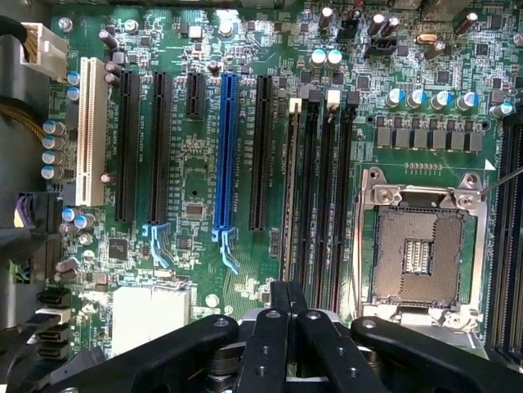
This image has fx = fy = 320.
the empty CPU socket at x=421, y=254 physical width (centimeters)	4.9
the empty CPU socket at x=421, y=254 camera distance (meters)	0.189
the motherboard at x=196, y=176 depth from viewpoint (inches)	7.8
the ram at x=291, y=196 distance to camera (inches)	7.6
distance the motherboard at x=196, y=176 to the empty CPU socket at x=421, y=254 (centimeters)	14.3
